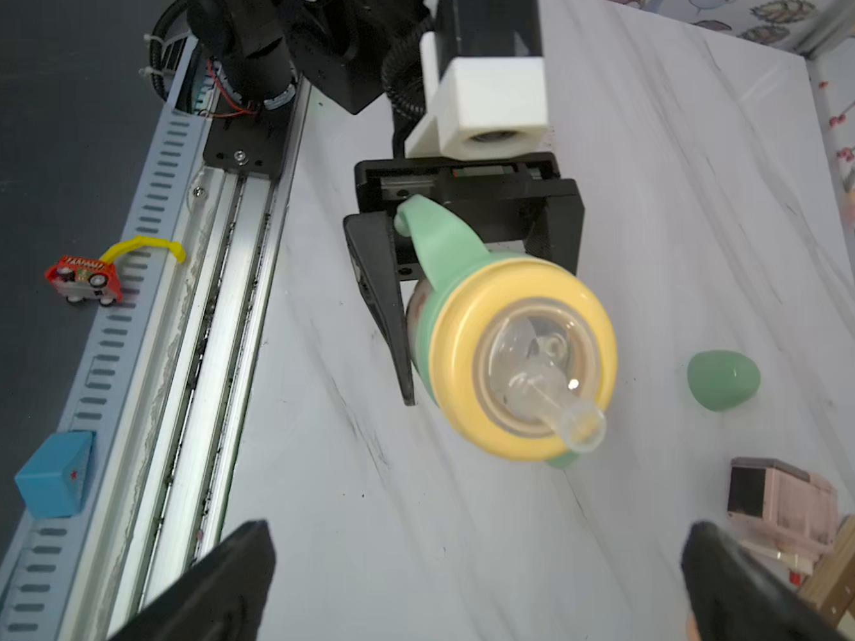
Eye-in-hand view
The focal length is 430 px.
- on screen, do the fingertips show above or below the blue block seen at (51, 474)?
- Below.
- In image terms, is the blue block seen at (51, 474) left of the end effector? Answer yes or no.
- Yes
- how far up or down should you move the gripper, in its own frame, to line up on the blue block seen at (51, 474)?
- 145 millimetres down.
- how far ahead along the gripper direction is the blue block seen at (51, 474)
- 154 millimetres.
